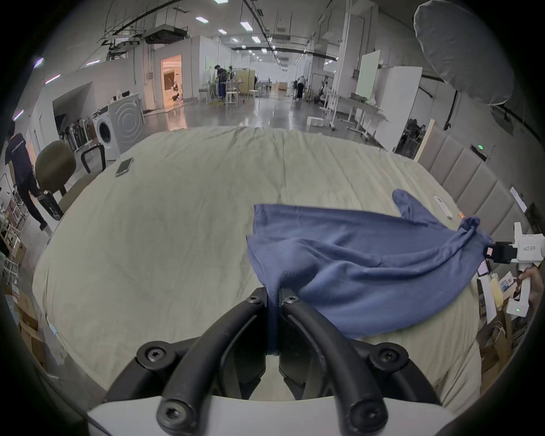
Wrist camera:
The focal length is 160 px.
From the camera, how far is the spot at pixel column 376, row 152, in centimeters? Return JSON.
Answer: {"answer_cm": 79.4}
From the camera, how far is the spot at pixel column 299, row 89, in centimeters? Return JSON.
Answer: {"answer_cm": 501.1}
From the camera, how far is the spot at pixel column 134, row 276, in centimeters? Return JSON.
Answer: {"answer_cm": 22.7}
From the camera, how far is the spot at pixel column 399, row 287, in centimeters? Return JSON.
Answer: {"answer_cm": 22.1}
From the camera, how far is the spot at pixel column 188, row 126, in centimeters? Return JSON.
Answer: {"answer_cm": 261.7}
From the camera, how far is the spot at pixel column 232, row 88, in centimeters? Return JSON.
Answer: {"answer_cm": 423.8}
